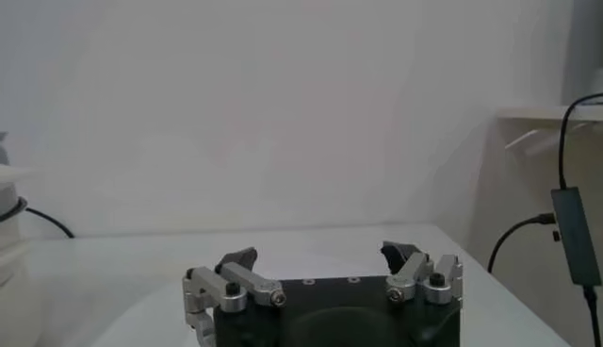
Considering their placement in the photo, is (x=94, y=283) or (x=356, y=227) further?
(x=356, y=227)

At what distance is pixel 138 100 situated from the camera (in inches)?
21.75

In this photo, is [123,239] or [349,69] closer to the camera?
[349,69]

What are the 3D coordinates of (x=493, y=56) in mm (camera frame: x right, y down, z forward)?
(335, -215, 551)

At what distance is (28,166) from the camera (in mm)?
575

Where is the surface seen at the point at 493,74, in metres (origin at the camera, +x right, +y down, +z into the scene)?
(0.340, -0.186, 0.559)

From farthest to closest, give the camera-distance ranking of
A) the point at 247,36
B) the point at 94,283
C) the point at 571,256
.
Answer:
the point at 247,36, the point at 94,283, the point at 571,256

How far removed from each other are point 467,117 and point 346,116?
0.228m

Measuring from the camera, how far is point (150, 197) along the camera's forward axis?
0.599 m

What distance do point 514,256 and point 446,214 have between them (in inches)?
6.47

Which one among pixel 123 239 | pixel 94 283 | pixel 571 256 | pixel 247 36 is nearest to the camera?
pixel 571 256

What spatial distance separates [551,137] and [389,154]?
0.854 ft

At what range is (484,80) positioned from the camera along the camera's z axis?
1.842 feet

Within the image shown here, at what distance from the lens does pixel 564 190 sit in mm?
402

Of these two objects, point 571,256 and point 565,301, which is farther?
point 565,301

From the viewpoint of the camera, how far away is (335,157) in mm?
591

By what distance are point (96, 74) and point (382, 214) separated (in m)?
0.582

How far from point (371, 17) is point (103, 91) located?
48.5 centimetres

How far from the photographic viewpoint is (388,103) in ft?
1.862

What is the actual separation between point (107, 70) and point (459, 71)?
61.9cm

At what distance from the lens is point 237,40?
20.95 inches

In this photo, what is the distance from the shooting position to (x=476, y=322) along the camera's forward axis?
336 millimetres

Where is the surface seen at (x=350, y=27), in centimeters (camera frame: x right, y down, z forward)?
(7.7, -25.5, 53.3)
